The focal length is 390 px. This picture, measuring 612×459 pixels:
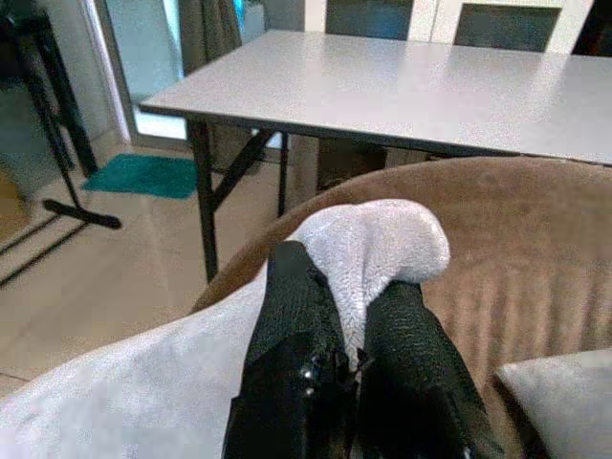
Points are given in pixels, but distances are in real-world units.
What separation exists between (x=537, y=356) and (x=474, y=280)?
102mm

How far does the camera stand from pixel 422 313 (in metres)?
0.067

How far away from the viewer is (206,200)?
2.585 feet

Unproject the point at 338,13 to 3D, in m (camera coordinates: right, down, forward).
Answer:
(0.097, -0.587, 1.067)

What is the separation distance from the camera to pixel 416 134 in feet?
1.822

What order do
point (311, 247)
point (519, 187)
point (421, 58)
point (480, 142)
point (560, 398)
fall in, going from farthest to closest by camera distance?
point (421, 58) > point (480, 142) > point (519, 187) > point (560, 398) > point (311, 247)

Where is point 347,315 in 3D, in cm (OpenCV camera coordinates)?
(0.8, 1.6, 6.8)

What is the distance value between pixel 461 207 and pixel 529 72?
607 mm

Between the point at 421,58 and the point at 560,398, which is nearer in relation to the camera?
the point at 560,398

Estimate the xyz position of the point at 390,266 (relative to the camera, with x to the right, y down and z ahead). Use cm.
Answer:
(1.6, 0.8, 7.2)

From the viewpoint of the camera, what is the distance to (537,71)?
2.792 ft

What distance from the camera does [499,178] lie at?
45.6 cm

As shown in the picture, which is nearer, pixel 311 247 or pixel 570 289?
pixel 311 247

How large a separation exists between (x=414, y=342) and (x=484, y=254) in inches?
15.90

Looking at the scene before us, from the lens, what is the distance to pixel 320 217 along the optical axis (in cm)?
8.5

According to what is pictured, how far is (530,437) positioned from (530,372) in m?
0.069

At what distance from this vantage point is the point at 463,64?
0.870 m

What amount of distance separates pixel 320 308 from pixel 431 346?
18mm

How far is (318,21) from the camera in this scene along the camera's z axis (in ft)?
3.578

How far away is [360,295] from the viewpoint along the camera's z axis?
69mm

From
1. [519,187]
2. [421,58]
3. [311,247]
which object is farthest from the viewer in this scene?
[421,58]

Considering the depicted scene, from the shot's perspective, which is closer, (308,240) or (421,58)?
(308,240)

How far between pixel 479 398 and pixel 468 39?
1.175 metres
